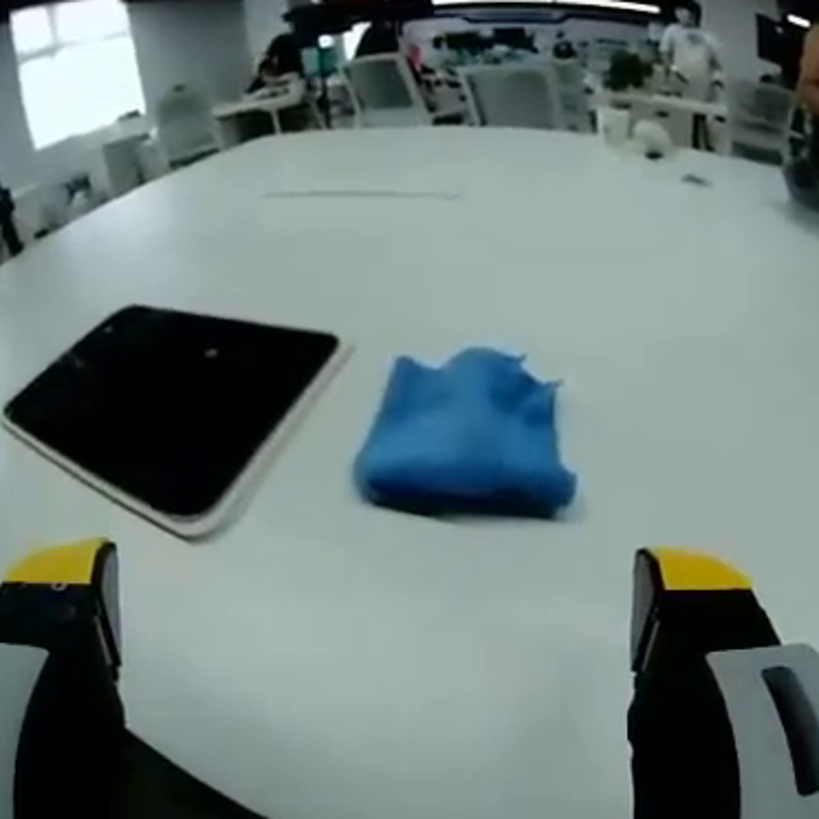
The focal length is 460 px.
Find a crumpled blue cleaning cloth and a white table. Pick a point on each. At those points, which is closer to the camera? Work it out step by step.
Crumpled blue cleaning cloth: at (465, 432), depth ≈ 19.3 cm
White table: at (683, 335), depth ≈ 26.3 cm
Comparison: 19.3 < 26.3
Answer: crumpled blue cleaning cloth
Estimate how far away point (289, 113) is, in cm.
390.1
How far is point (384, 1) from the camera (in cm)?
238.4
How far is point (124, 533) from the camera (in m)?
0.191
